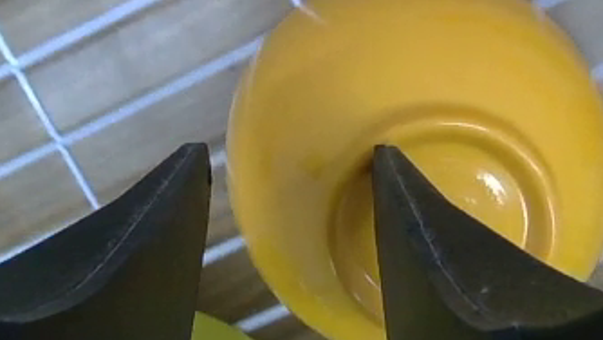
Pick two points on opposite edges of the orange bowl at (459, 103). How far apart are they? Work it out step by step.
Physical span ≈ 9.5 cm
Opposite edges: (237, 220), (593, 79)
Apparent span = √((593 - 237)² + (220 - 79)²) = 383 px
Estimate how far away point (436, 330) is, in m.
0.060
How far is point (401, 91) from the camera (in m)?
0.158
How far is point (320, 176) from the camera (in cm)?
16.2
